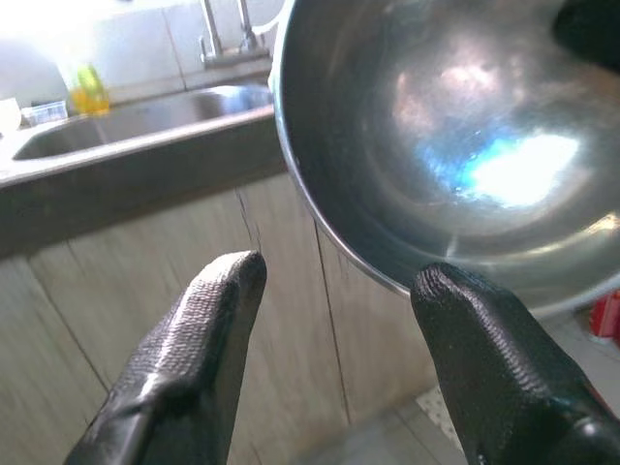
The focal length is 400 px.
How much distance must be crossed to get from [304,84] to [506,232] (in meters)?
0.093

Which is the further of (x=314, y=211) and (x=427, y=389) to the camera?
(x=427, y=389)

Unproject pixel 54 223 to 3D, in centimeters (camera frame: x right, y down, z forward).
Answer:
(-30.4, -1.1, 46.5)

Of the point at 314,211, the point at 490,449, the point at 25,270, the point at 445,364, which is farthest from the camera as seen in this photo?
the point at 25,270

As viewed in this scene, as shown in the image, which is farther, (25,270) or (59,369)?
(59,369)

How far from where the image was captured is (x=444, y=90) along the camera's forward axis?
0.159 m

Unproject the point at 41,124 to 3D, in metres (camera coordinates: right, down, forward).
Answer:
(-0.558, -0.224, 0.810)

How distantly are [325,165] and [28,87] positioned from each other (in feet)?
3.204

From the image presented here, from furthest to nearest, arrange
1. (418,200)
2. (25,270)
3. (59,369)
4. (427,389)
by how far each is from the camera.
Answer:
(427,389) > (59,369) > (25,270) > (418,200)

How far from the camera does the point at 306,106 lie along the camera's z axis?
144 mm

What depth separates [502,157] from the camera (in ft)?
0.505

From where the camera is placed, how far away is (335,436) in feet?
3.000

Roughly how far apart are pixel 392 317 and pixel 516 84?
2.372 ft

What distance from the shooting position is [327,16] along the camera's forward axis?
142mm

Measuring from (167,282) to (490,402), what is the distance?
1.850ft

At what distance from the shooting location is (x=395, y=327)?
2.779ft

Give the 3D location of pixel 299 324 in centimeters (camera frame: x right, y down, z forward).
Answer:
(-2.0, 16.8, 72.2)

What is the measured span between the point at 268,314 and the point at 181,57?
2.215 feet

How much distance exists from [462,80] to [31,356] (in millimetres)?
625

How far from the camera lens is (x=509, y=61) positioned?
155mm

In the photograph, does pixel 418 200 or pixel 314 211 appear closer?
pixel 314 211

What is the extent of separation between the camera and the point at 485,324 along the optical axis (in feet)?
0.228

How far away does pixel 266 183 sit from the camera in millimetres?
573
